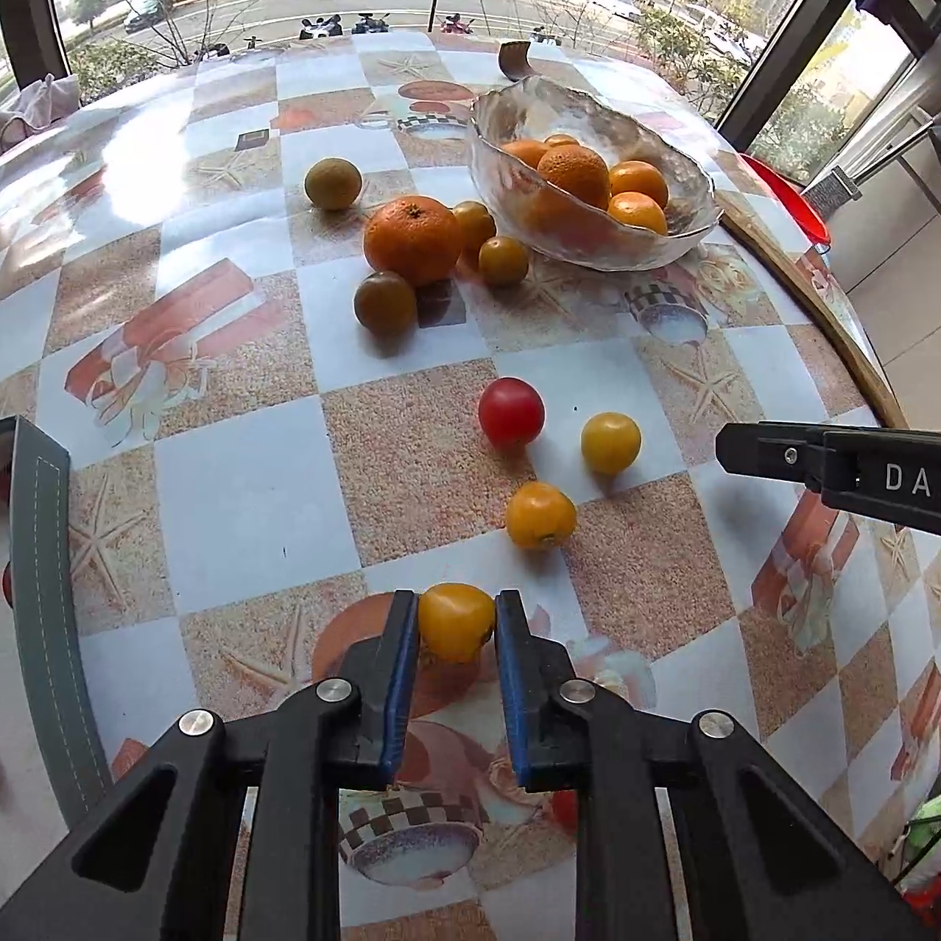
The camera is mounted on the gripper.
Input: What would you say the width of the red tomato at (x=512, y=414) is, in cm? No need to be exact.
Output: roughly 2 cm
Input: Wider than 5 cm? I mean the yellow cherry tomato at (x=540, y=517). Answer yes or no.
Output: no
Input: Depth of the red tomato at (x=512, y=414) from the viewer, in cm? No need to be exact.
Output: roughly 14 cm
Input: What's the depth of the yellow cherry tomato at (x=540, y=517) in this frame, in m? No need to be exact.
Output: roughly 0.13 m
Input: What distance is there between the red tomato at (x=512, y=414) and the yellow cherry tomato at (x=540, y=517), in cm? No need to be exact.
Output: roughly 3 cm
